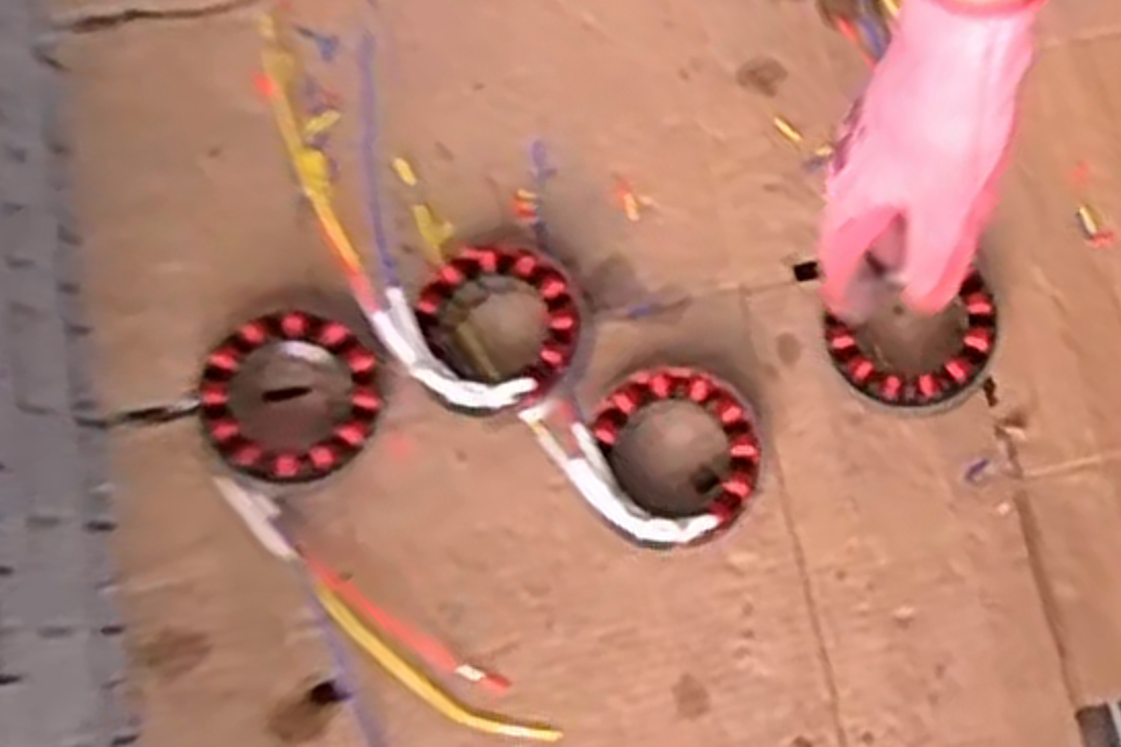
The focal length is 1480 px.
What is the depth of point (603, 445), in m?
0.697
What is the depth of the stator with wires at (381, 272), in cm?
74.5
